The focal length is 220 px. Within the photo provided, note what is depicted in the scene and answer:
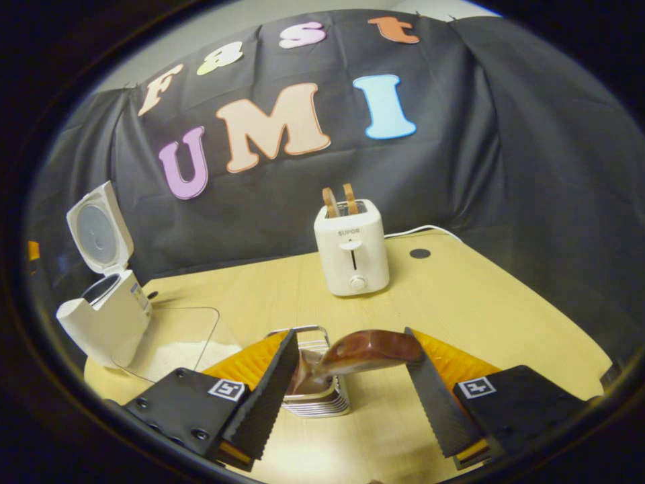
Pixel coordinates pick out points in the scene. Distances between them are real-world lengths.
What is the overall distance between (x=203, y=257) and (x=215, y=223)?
18.5cm

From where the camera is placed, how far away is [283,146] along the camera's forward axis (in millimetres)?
654

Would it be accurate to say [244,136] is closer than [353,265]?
No

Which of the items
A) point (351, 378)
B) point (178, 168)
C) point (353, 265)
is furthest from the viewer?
point (178, 168)

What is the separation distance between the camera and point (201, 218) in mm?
772

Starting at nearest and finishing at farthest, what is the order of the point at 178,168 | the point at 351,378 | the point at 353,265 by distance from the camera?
the point at 351,378
the point at 353,265
the point at 178,168

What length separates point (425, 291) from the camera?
40.0 cm

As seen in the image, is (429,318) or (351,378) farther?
(429,318)

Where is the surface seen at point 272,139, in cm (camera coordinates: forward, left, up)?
(64.4, 18.0, 39.0)

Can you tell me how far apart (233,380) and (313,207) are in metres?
0.686

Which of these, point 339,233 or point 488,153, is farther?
point 488,153

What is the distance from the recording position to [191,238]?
802 millimetres

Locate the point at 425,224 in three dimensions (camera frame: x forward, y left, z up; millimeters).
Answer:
(686, -354, 73)

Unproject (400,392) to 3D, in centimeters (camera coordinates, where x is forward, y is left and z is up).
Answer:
(20.3, -9.2, -22.2)

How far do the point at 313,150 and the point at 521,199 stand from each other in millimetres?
785

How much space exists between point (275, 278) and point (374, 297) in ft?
0.925

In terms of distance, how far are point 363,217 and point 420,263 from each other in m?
0.232

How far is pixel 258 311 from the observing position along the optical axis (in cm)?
44.5

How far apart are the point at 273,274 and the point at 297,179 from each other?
0.360 meters

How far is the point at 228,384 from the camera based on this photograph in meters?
0.067

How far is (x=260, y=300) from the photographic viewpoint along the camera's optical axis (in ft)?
1.597

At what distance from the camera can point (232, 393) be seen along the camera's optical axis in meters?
0.061

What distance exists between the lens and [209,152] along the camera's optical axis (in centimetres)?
67.2
